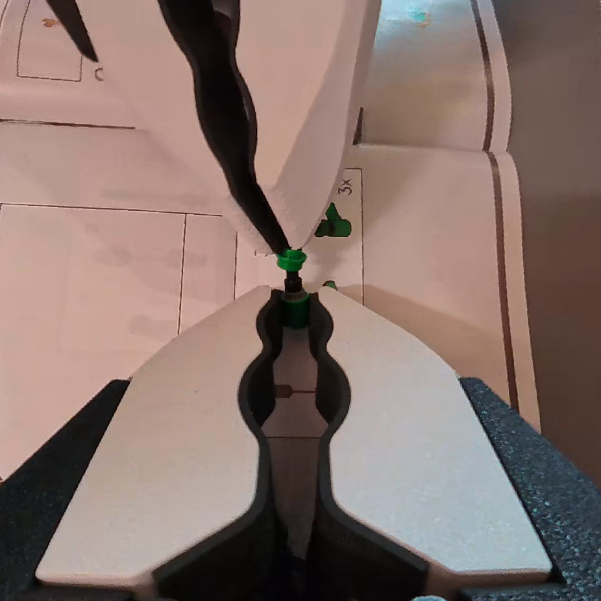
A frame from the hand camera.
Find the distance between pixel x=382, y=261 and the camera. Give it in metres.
Approximately 0.153 metres.
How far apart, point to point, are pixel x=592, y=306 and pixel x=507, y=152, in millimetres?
Roughly 54 millimetres.
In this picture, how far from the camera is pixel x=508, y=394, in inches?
Estimated at 5.6 inches.
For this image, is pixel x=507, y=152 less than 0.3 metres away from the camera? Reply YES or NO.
YES
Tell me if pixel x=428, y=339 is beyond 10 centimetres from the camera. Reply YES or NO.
YES
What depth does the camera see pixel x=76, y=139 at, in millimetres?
Looks like 157 millimetres.
